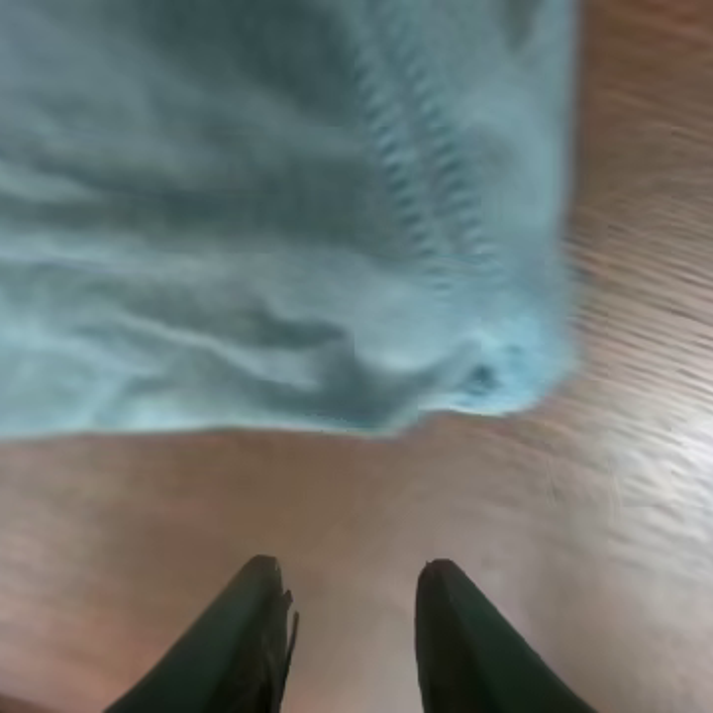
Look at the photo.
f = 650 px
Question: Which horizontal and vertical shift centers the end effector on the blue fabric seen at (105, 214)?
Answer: 52 mm to the left, 41 mm up.

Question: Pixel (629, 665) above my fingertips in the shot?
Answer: Nope.

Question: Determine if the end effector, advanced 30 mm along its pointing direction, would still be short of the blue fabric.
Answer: Yep.

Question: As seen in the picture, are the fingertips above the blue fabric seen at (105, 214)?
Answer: Nope.

